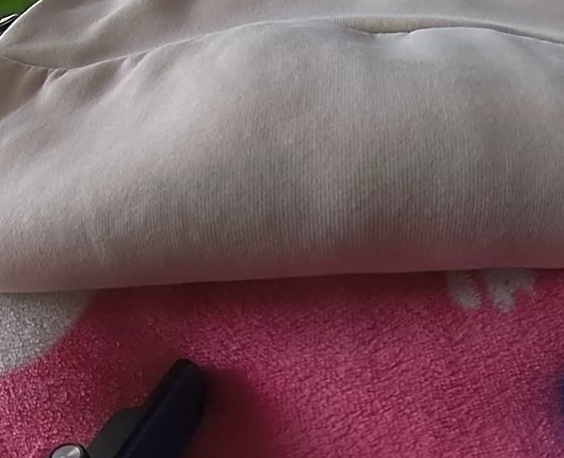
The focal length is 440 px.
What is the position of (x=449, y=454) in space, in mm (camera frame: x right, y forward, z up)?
(35, 83, -51)

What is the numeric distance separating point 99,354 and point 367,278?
0.256 ft

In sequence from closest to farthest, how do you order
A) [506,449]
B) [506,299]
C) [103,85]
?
[506,449]
[506,299]
[103,85]

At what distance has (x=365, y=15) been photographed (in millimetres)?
158

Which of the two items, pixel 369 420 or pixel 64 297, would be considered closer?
pixel 369 420

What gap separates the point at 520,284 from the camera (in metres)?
0.106

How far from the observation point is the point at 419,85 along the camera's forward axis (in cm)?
9.6

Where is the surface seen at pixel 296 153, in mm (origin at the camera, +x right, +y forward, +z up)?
(3, 96, 17)

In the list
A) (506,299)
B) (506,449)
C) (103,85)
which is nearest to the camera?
(506,449)

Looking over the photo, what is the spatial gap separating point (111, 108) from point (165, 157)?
58 mm

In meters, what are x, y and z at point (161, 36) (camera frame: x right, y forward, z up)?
(-0.062, 0.191, 0.091)

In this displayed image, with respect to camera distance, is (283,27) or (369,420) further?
(283,27)

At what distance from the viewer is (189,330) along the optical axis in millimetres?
113

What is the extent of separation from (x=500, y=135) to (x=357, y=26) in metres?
0.089

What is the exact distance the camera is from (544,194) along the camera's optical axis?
85mm

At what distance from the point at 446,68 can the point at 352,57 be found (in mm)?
25

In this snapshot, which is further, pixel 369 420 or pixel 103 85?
pixel 103 85

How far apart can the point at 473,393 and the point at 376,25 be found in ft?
0.435

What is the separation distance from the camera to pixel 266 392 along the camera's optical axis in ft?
0.330

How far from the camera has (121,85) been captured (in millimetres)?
152

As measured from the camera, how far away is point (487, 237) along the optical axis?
91mm

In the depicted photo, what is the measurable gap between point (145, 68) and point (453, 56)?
11.0cm

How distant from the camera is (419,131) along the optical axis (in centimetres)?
9.1
